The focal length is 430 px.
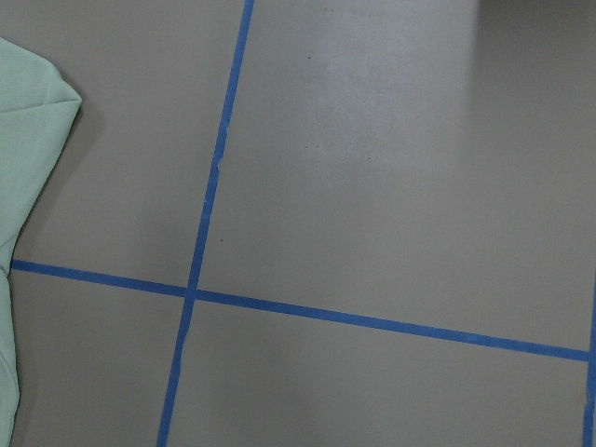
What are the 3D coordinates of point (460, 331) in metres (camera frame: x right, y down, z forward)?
(0.158, 0.107, 0.423)

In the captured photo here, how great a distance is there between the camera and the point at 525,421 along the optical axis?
0.412 m

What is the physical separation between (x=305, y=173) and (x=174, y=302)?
0.607 feet

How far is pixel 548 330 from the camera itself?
1.385ft

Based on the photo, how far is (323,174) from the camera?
1.458ft

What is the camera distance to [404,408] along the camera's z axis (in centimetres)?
41.4

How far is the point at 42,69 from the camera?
457 millimetres

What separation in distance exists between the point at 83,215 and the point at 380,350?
0.329m

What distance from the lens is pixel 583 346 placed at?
0.420 m

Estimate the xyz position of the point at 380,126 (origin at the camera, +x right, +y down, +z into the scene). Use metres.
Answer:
(0.085, -0.100, 0.451)

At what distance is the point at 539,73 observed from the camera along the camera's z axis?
45.6 cm

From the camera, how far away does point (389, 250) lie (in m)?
0.434

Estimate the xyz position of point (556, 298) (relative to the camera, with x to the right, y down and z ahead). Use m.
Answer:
(0.255, 0.076, 0.426)

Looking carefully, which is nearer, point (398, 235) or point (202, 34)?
point (398, 235)

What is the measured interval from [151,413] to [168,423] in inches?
0.73

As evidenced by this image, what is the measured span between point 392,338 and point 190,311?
7.91 inches

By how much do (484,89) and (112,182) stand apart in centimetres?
40.2

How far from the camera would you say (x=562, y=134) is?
448mm

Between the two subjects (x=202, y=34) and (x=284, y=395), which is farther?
(x=202, y=34)

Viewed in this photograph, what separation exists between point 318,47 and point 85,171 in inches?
10.99

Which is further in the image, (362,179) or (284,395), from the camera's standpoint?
(362,179)
